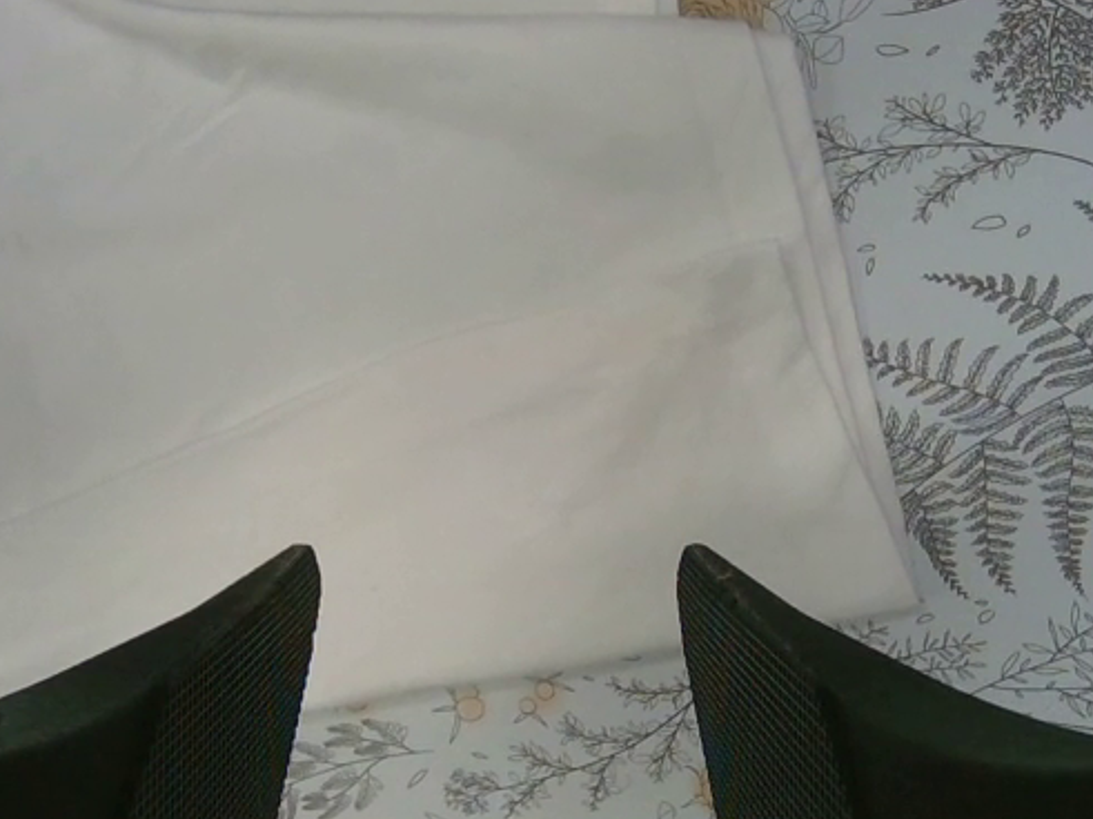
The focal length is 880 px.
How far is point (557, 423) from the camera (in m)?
0.300
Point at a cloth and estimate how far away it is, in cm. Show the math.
Position in the image: (174, 288)
Endpoints: (307, 17), (354, 700)
Size in the image = √((354 − 307)² + (700 − 17)²) = 685 px
Physical size ≈ 25.7 cm
Depth = focal length × physical size ÷ size in the image = 880 × 25.7 ÷ 685 = 33.0 cm
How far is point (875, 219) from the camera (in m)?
0.262
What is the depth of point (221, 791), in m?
0.100
